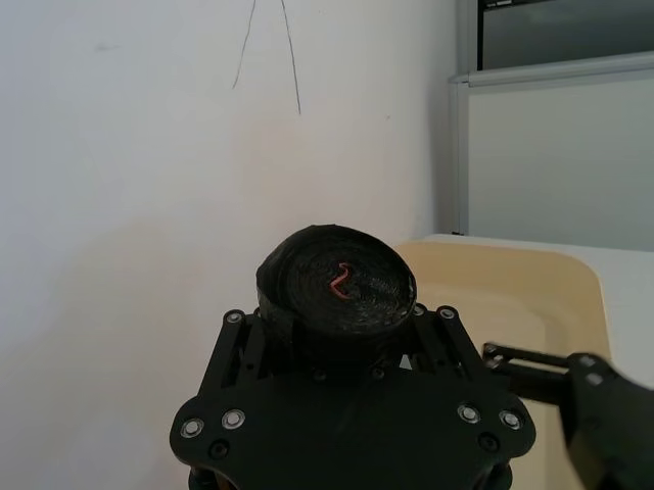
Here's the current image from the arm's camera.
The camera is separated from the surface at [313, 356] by 0.127 metres.
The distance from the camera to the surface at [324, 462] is 0.099 metres.
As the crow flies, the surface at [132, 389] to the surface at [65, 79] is 0.161 metres.
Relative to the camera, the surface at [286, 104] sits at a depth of 0.353 metres.
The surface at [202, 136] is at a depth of 0.264 metres.
